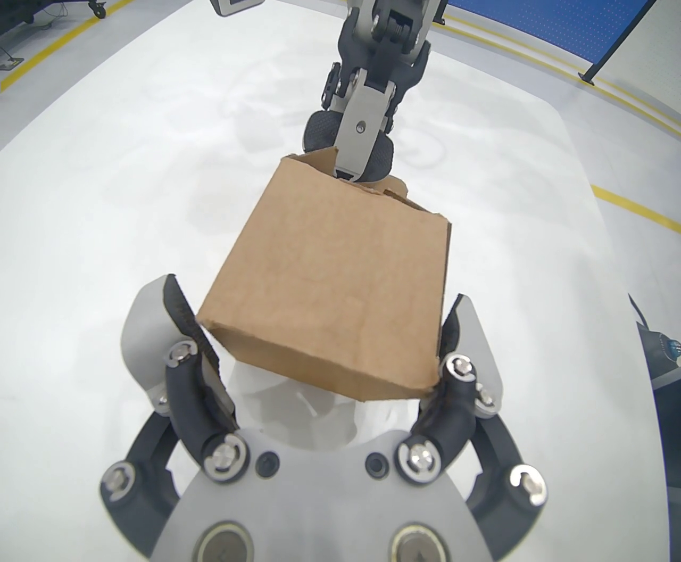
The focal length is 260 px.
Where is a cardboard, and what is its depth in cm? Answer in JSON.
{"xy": [327, 291], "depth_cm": 9.1}
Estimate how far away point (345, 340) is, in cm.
8.4
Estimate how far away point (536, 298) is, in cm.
21.2
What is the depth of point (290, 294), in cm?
8.8
